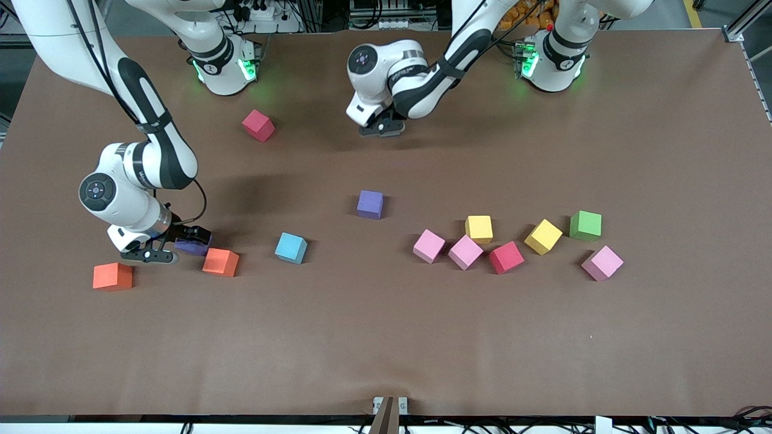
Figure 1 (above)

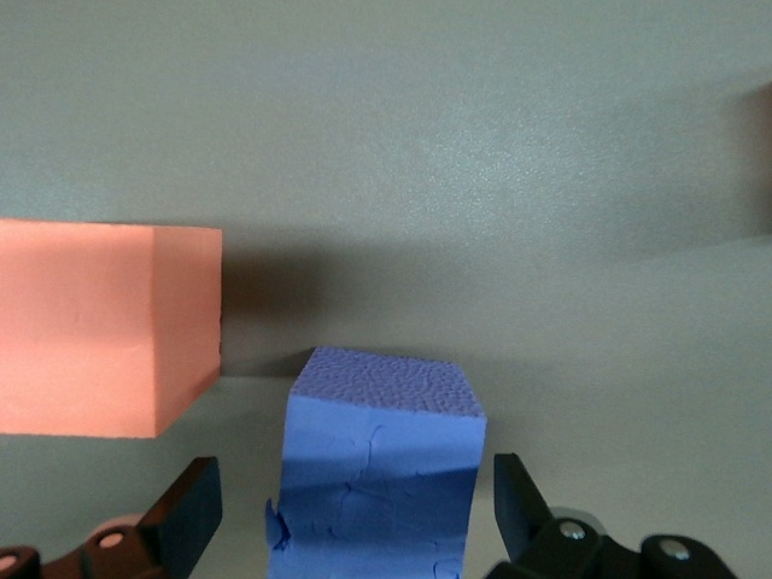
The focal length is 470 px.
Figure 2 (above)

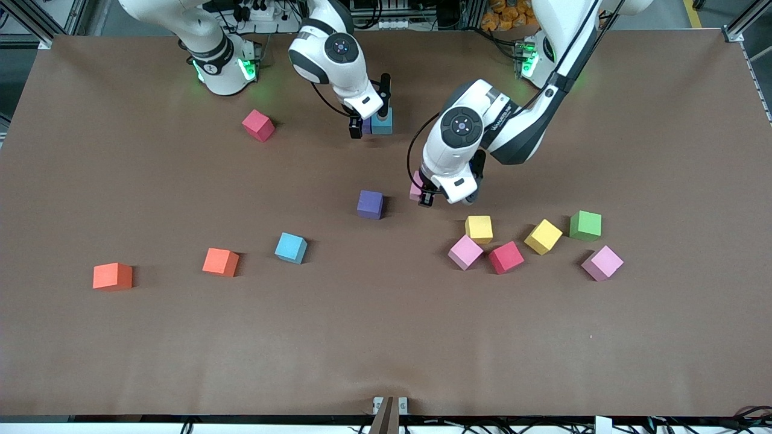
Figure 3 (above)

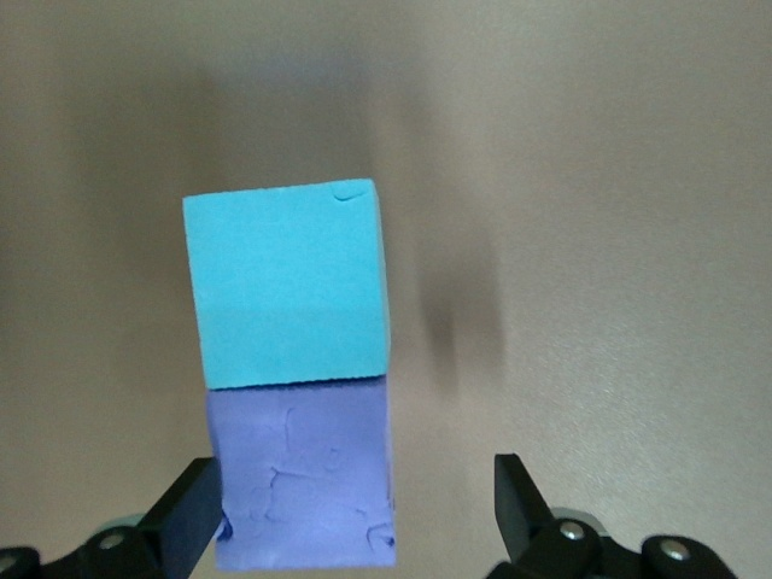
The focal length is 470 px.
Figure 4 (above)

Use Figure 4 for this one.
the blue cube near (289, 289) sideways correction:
1.9 centimetres to the left
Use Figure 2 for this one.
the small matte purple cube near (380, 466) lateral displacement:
0.8 centimetres to the right
